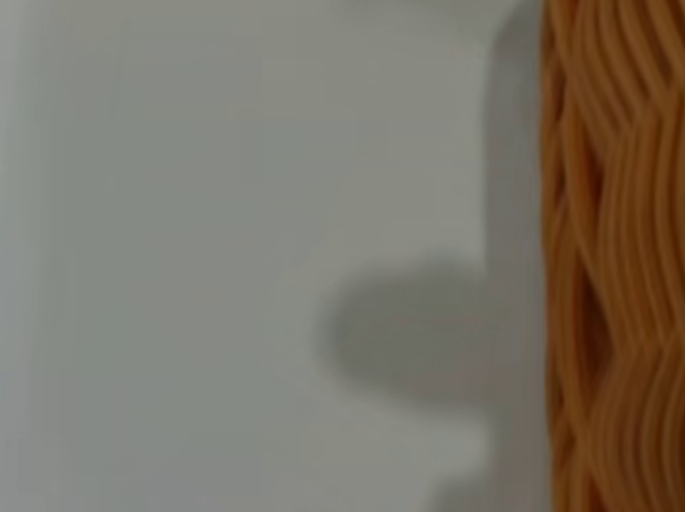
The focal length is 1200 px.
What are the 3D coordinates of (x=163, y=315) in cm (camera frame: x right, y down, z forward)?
(-4.1, 1.4, 27.5)

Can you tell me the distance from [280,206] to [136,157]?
0.04 meters

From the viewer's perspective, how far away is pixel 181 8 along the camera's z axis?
0.29m

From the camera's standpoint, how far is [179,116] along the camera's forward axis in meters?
0.28

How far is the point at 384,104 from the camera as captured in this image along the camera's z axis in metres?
0.28

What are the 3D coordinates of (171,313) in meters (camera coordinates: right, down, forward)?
(-0.040, 0.013, 0.275)

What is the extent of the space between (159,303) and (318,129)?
54 mm

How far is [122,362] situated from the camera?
0.28 meters

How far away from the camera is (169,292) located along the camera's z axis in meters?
0.28

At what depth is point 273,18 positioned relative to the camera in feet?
0.93

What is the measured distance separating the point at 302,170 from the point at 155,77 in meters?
0.04

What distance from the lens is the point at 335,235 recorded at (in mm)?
273

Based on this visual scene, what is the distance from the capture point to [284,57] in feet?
0.93

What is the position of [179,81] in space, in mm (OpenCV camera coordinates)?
(-39, -41, 285)

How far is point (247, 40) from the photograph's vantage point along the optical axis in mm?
284

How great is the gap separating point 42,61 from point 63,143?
0.02 meters
